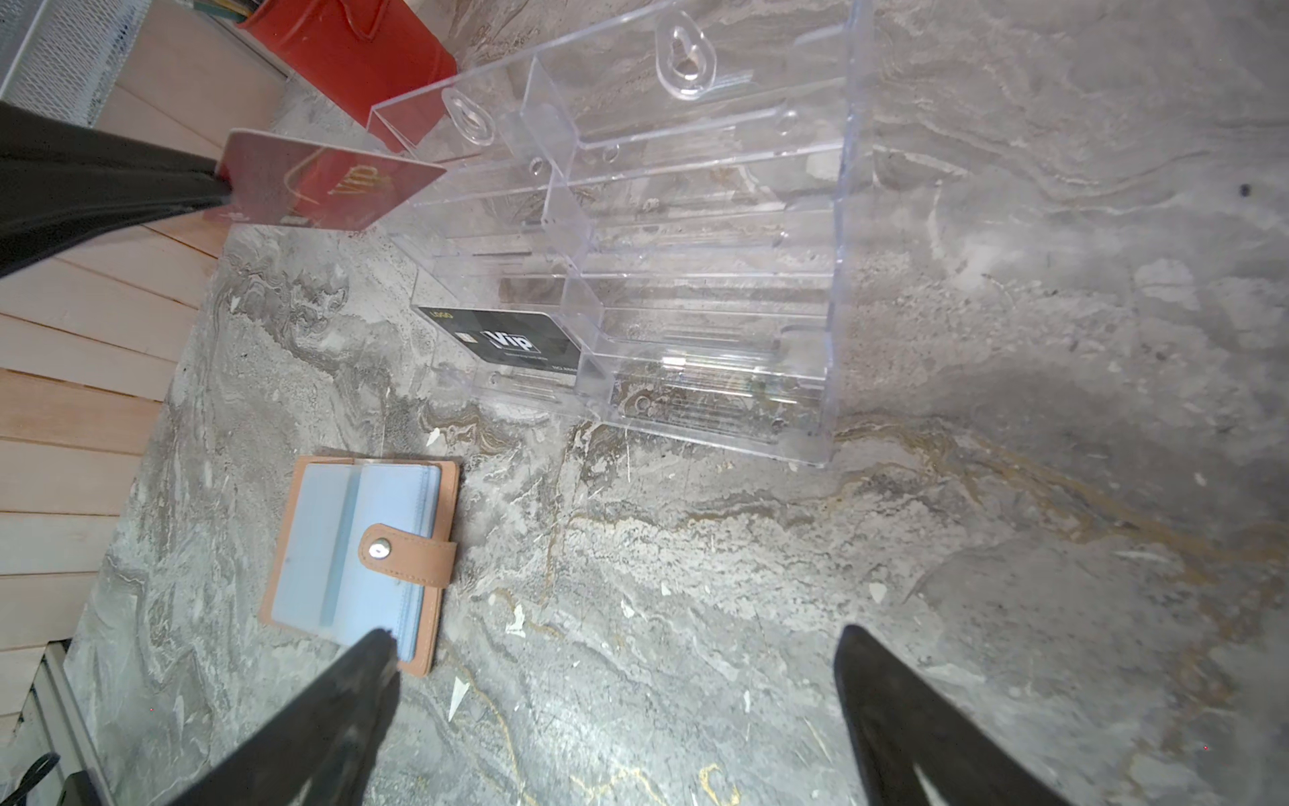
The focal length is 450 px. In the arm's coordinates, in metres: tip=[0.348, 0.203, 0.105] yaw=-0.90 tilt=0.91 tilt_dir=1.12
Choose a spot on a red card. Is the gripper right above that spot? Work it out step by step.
Red card: pixel (327, 185)
Spot straight below the gripper: (742, 614)
Gap right in the image ≈ -0.083 m
Gap up in the image ≈ 0.121 m
Image right, in the arm's axes = (cos(yaw), sin(yaw)) = (cos(-0.90), sin(-0.90)) = (0.622, -0.783)
Image up, in the arm's axes = (-sin(yaw), cos(yaw)) = (0.783, 0.622)
Move = gap right × image right + gap up × image up = -0.083 × (0.622, -0.783) + 0.121 × (0.783, 0.622) = (0.043, 0.140) m
Goal = tip + move = (0.348, 0.203) + (0.043, 0.140) = (0.391, 0.343) m
Distance to move = √(0.043² + 0.140²) = 0.146 m
Lined up (within 0.02 m)? 0.146 ≥ 0.02, so no
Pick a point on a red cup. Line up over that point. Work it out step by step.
Red cup: pixel (348, 49)
Spot straight below the gripper: (742, 614)
Gap right in the image ≈ -0.222 m
Gap up in the image ≈ 0.331 m
Image right, in the arm's axes = (cos(yaw), sin(yaw)) = (cos(-0.90), sin(-0.90)) = (0.622, -0.783)
Image up, in the arm's axes = (-sin(yaw), cos(yaw)) = (0.783, 0.622)
Move = gap right × image right + gap up × image up = -0.222 × (0.622, -0.783) + 0.331 × (0.783, 0.622) = (0.121, 0.380) m
Goal = tip + move = (0.348, 0.203) + (0.121, 0.380) = (0.469, 0.583) m
Distance to move = √(0.121² + 0.380²) = 0.399 m
Already lined up (within 0.02 m)? 0.399 ≥ 0.02, so no
